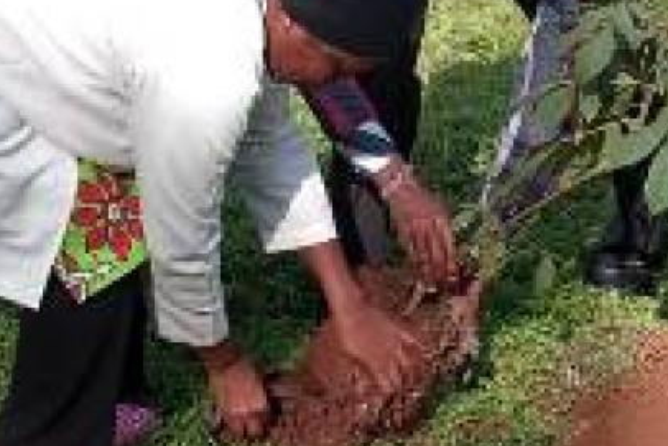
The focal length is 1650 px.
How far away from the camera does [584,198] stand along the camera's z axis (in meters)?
4.90

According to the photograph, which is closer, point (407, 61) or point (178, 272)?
point (178, 272)

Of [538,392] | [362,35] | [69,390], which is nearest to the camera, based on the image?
[362,35]

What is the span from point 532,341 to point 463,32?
255cm

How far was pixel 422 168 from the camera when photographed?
5105 millimetres

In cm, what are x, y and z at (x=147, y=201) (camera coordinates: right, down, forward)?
(-31, -4, 276)

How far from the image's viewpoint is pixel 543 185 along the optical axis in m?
3.73

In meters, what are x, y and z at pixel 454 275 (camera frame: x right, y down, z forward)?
(0.26, 0.11, 3.53)

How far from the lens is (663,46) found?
3486 mm

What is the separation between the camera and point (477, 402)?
383 centimetres

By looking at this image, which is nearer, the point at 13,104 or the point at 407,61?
the point at 13,104

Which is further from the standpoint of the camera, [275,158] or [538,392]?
[538,392]

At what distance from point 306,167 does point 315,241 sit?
0.15m

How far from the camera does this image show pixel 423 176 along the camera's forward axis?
505 cm

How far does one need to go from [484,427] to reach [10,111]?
1438 mm

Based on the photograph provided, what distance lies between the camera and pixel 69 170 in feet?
9.46

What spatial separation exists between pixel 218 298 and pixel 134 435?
2.54 feet

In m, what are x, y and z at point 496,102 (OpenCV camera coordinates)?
(0.56, -0.41, 5.69)

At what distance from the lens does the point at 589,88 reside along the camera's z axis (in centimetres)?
352

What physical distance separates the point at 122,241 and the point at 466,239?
0.93m

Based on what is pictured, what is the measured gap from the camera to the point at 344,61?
263 cm

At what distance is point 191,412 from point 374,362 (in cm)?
60

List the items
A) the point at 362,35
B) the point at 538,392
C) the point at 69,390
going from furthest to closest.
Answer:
the point at 538,392
the point at 69,390
the point at 362,35
